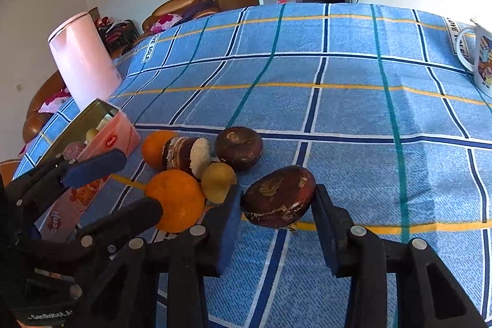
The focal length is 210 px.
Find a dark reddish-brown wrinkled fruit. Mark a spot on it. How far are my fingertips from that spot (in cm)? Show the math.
Where the fingertips would meet: at (277, 193), depth ~ 12.9 cm
Dark reddish-brown wrinkled fruit: at (279, 198), depth ~ 10.1 cm
Forward = object depth - fingertip depth = 10.1 - 12.9 = -2.8 cm
Right of the fingertips ~ 0.1 cm
Down from the fingertips ~ -0.5 cm
Distance = sqrt(forward**2 + right**2 + down**2) = sqrt((-2.8)**2 + 0.1**2 + (-0.5)**2) = 2.8 cm
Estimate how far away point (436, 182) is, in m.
0.12
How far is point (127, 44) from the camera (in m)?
2.74
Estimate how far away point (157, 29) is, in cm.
268.3
